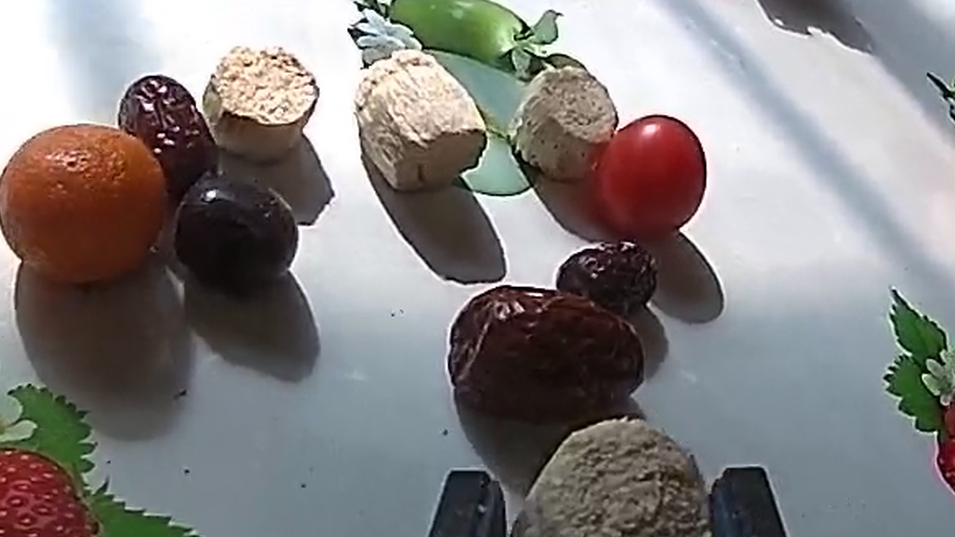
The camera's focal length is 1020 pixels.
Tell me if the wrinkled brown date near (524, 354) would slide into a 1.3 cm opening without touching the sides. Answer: no
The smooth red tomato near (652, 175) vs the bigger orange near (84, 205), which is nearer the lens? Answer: bigger orange
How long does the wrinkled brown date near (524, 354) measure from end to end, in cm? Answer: 4.2
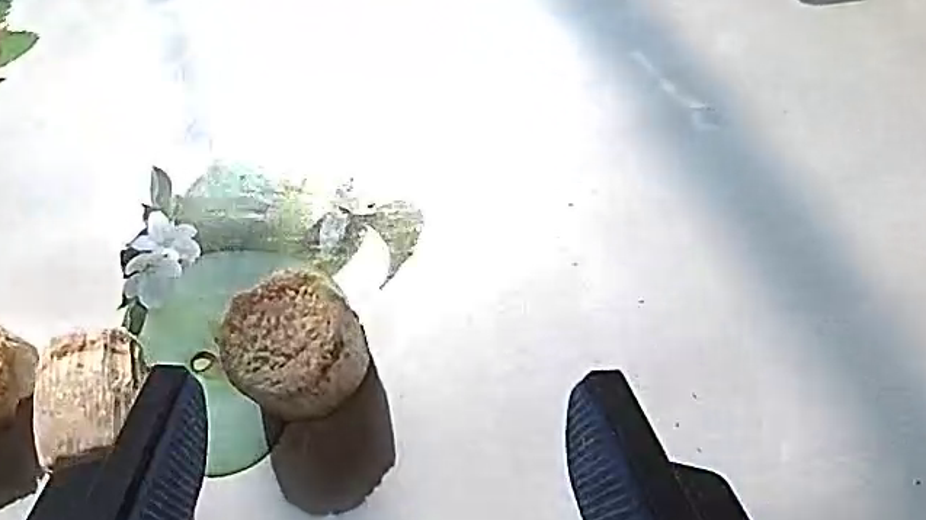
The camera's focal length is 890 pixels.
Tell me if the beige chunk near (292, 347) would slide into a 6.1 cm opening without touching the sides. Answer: yes
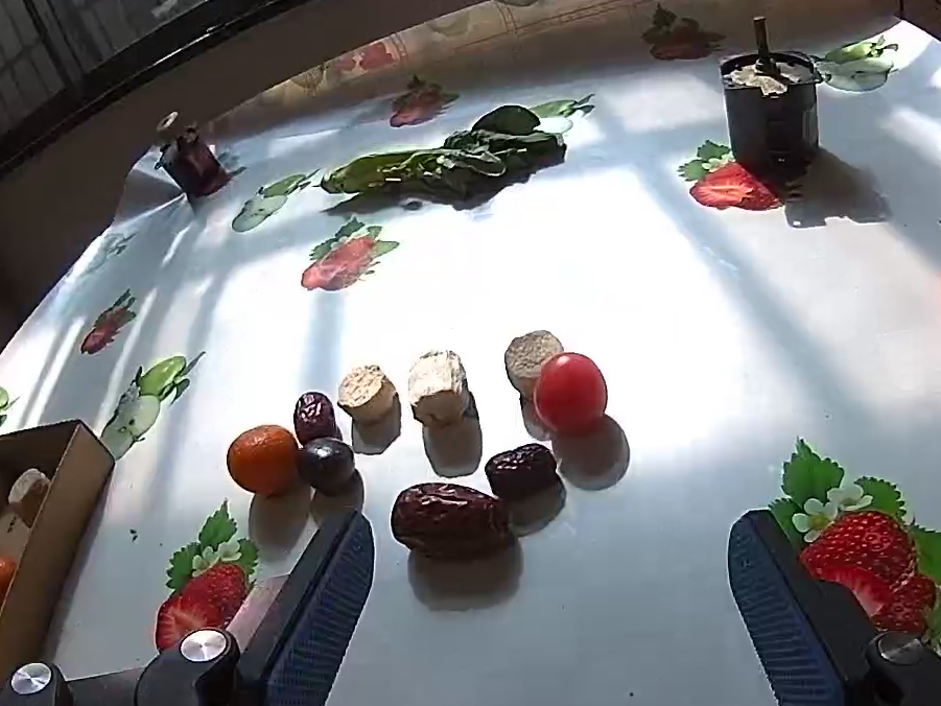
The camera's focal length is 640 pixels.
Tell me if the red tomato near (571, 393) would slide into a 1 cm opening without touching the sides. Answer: no
